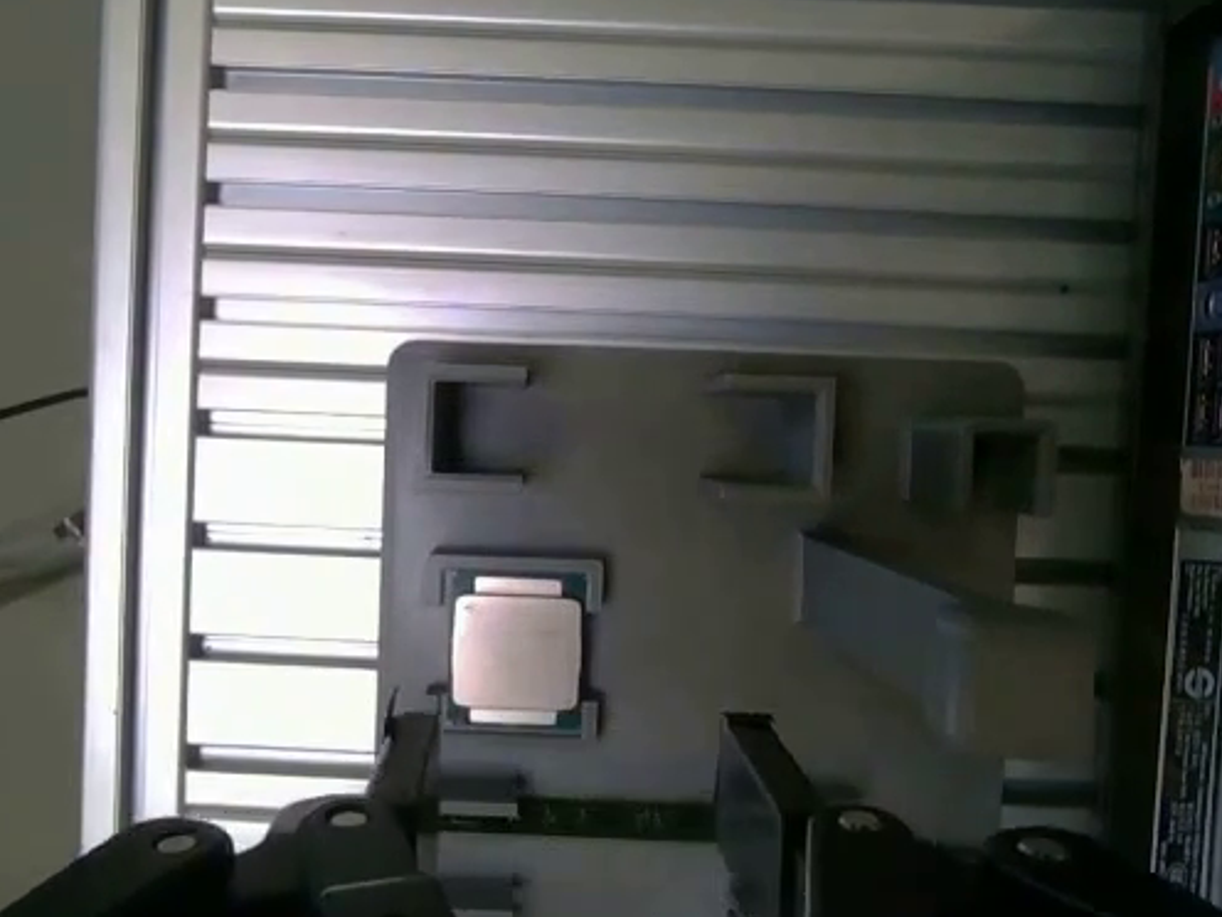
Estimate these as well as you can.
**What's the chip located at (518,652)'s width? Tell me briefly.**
4.3 centimetres wide.

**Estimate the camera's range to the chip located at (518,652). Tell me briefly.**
Depth: 31.9 centimetres.

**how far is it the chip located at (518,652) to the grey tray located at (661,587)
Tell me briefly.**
About 5.4 centimetres.

